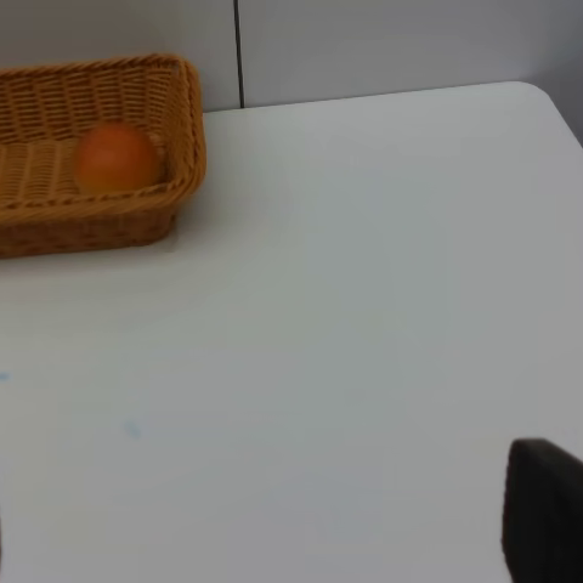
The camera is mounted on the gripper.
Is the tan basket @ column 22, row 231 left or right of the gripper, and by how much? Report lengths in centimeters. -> 14.6 centimeters to the left, approximately.
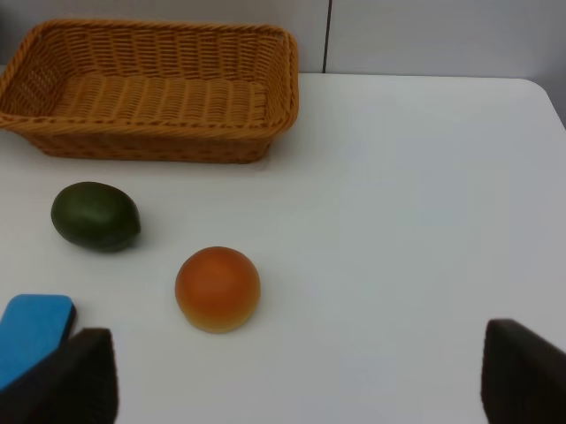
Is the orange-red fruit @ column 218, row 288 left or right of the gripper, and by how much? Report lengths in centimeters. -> 5.1 centimeters to the left, approximately.
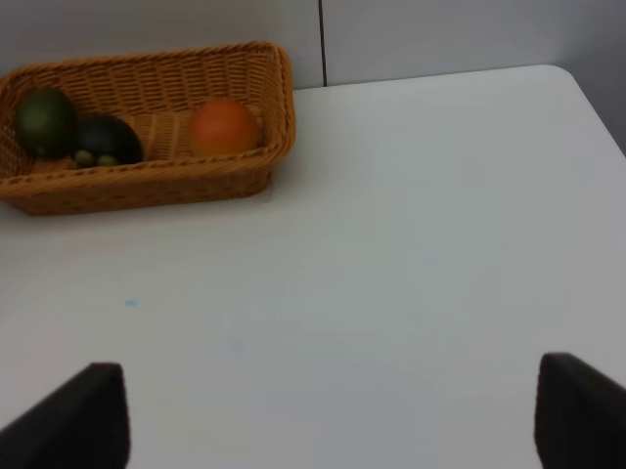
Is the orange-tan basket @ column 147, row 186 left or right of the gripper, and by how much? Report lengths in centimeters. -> 14.5 centimeters to the left, approximately.
